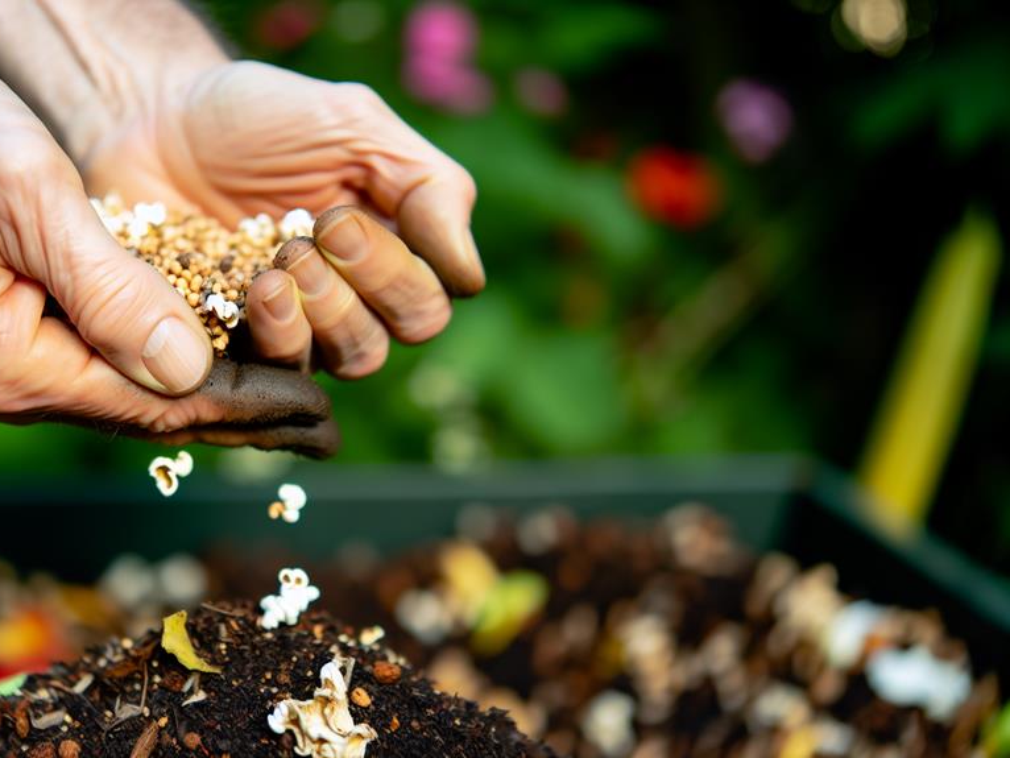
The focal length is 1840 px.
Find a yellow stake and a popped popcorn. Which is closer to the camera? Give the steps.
Yellow stake: pixel (932, 375), depth: about 126.5 cm
Popped popcorn: pixel (919, 682), depth: about 97.5 cm
Depths: 97.5 < 126.5
Closer: popped popcorn
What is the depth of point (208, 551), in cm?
109.7
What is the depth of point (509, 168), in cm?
131.7
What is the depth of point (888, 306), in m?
1.523
